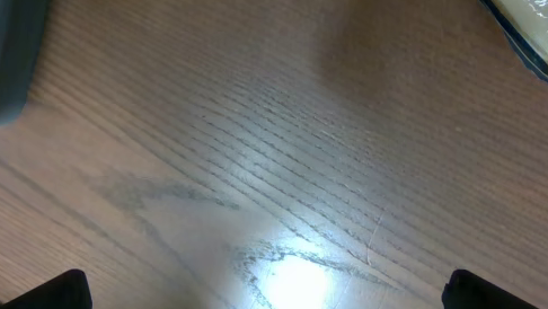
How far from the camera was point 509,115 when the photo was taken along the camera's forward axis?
183 millimetres

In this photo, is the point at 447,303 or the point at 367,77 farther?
the point at 367,77

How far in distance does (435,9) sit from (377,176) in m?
0.09

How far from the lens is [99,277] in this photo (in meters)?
0.27

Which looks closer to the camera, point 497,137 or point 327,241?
point 497,137

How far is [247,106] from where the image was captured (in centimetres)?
21.1

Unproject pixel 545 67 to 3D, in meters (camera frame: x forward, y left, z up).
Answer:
(0.145, -0.106, 0.034)

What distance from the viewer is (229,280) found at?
0.24 m

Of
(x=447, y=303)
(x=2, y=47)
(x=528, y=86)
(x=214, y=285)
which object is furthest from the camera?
(x=214, y=285)

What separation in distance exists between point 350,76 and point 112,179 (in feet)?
0.56

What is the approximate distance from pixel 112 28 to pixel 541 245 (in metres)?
0.27

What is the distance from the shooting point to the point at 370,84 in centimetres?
19.3

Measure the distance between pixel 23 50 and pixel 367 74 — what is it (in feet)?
0.66

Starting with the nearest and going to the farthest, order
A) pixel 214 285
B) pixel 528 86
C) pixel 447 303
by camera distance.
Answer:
pixel 447 303 → pixel 528 86 → pixel 214 285

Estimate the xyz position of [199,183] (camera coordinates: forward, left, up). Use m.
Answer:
(0.231, 0.048, -0.018)

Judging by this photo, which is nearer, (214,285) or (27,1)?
(27,1)

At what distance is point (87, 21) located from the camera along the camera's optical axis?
220 millimetres

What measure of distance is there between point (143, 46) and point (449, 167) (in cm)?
18.5

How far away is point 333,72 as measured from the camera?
19.6cm

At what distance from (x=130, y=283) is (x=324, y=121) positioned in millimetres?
187

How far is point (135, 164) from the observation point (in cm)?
23.8

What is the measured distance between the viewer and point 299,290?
0.23 m

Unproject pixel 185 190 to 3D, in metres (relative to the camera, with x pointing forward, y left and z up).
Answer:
(0.234, 0.057, -0.023)
